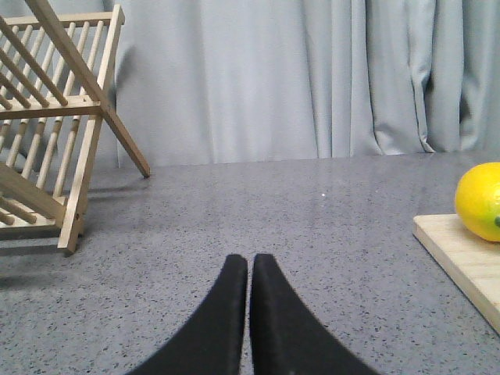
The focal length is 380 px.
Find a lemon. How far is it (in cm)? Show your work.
Pixel: (482, 200)
Edge pixels: (477, 166), (477, 235)
Size in pixels = 235 - 166 = 69 px
Physical size ≈ 6.0 cm
Distance from the camera = focal length · physical size / size in pixels = 380 · 6.0 / 69 = 33.0 cm
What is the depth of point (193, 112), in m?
0.707
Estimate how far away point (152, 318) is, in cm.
29.0
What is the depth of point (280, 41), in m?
0.664
